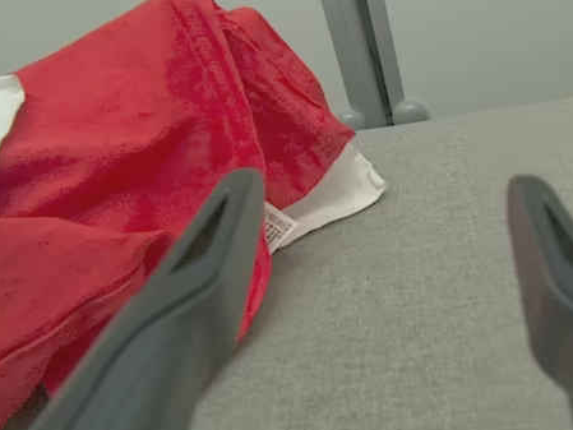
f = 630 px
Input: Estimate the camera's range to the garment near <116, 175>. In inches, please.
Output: roughly 9.7 inches
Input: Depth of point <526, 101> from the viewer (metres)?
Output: roughly 0.627 metres
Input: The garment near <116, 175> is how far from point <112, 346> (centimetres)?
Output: roughly 17.8 centimetres
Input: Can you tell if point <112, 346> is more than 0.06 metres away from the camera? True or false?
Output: true
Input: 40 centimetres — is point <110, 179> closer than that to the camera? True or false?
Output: true
